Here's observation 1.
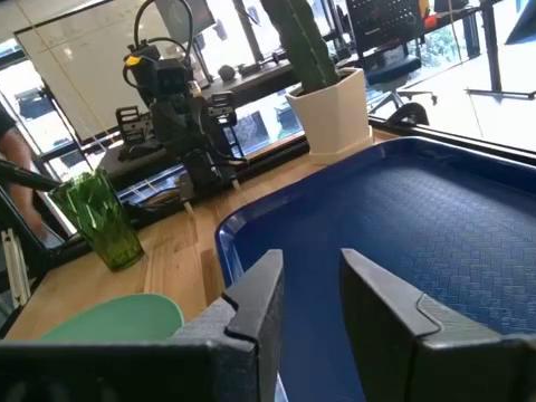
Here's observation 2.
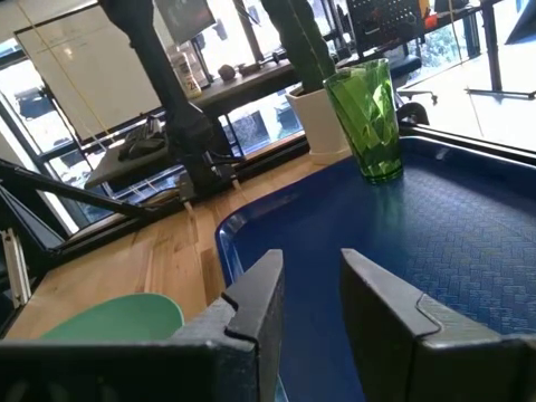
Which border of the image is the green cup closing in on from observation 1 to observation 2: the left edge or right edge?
right edge
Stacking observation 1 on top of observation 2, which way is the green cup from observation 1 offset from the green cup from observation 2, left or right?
left
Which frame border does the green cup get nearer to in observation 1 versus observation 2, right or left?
left
